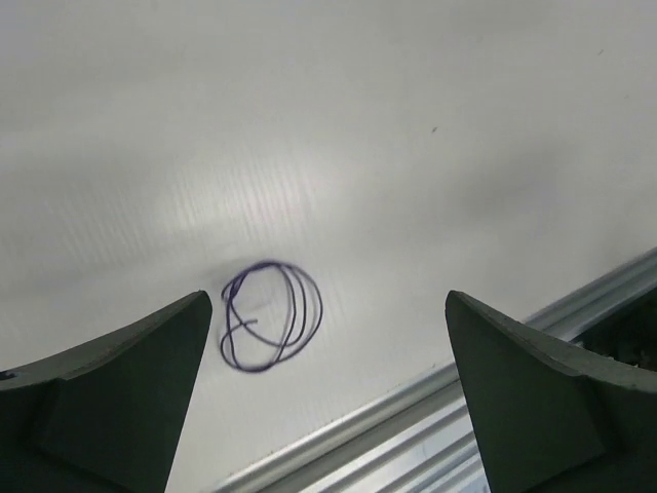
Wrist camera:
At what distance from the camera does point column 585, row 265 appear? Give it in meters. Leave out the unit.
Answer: 0.429
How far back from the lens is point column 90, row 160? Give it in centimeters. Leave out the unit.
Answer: 23.0
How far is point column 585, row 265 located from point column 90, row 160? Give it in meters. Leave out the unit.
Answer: 0.462
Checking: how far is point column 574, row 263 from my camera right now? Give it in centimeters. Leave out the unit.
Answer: 42.0
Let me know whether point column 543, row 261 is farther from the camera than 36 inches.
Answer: Nope
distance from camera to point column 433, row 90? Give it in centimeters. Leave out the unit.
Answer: 32.5
